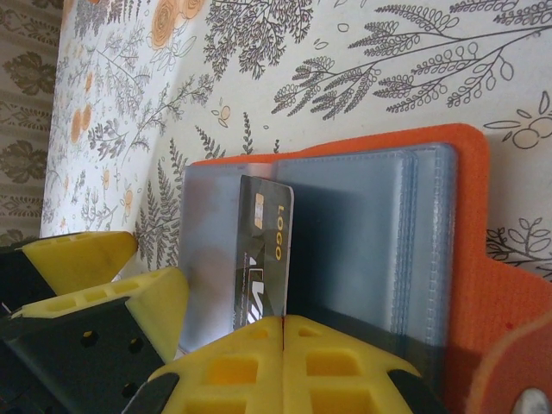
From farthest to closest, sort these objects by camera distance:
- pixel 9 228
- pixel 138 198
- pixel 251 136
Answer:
1. pixel 9 228
2. pixel 138 198
3. pixel 251 136

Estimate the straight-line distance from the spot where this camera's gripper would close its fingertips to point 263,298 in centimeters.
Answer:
1.3

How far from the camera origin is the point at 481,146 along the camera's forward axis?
0.240ft

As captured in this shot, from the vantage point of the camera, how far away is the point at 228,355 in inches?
2.78

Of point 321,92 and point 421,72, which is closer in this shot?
point 421,72

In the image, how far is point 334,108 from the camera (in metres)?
0.121

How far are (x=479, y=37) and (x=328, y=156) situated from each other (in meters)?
0.050

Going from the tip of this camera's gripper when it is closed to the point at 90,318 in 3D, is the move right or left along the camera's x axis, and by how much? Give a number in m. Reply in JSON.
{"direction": "left", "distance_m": 0.068}

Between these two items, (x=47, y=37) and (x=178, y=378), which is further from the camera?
(x=47, y=37)

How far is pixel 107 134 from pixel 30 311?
0.709ft

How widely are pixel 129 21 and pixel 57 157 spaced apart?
24.6cm

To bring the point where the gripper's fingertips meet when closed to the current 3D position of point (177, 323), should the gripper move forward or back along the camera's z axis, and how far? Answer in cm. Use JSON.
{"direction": "forward", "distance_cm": 5.4}

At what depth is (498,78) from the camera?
8.5 centimetres

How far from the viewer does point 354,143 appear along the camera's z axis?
0.109 meters

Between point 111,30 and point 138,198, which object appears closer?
point 138,198

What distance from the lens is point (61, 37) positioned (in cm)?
47.9

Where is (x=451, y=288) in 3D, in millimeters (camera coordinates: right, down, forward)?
(38, 18, 74)

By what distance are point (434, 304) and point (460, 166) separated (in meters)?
0.031

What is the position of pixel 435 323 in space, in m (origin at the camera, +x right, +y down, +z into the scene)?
(0.035, 0.026, 0.074)

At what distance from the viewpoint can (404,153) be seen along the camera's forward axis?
79 millimetres

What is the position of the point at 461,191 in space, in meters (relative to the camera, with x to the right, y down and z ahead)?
(0.040, -0.003, 0.073)

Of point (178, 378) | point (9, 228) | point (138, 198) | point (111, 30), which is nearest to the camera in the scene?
point (178, 378)

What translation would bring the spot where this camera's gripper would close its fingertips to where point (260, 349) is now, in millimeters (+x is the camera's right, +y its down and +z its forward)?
(-5, -5, -21)

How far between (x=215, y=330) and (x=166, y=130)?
0.133 metres

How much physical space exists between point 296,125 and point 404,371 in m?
0.097

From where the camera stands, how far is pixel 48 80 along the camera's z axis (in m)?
0.547

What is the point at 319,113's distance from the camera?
126 mm
